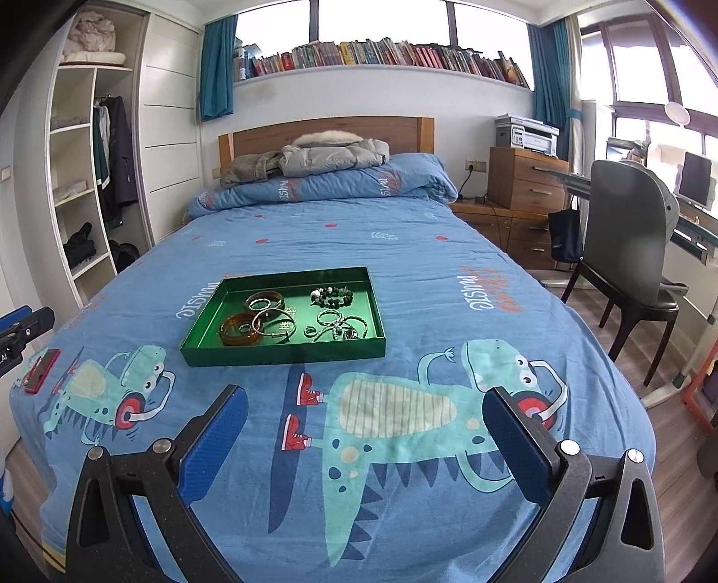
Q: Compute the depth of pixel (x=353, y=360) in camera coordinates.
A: Approximately 371 mm.
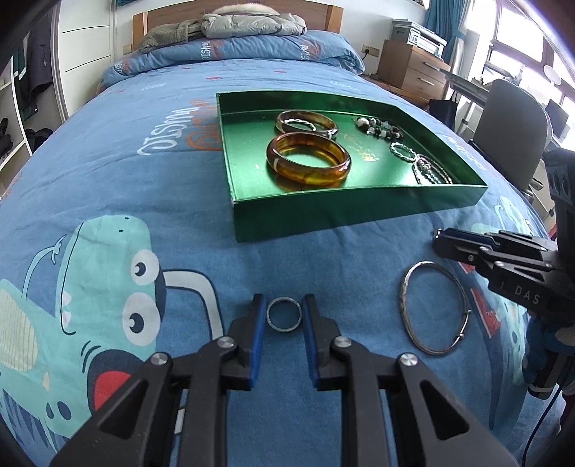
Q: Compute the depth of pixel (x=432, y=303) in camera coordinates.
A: Approximately 126 mm.
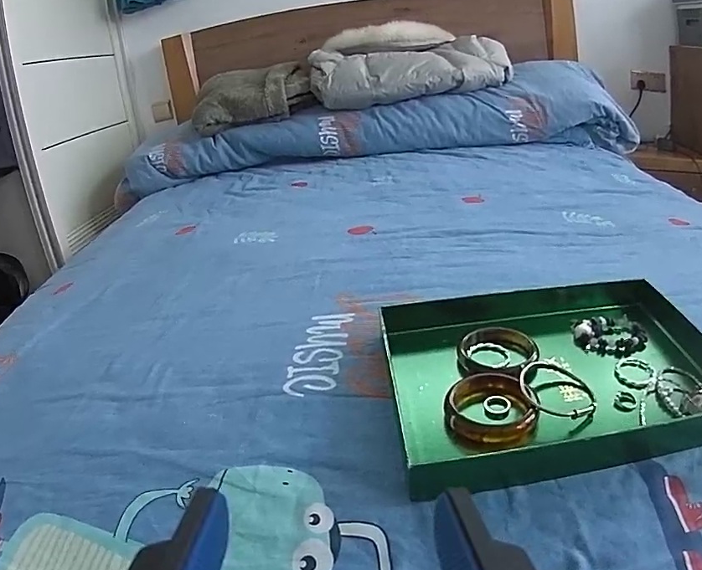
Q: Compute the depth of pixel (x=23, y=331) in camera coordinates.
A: Approximately 699 mm.
